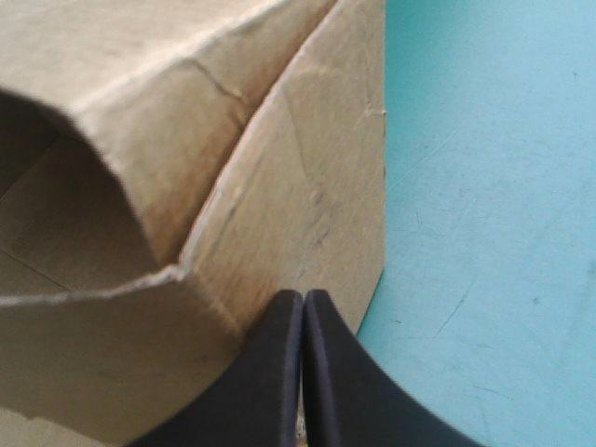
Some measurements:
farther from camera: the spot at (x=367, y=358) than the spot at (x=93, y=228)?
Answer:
No.
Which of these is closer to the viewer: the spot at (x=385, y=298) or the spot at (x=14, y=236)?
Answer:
The spot at (x=385, y=298).
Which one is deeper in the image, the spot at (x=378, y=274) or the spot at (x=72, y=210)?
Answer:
The spot at (x=72, y=210).
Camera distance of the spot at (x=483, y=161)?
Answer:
30.0 centimetres.
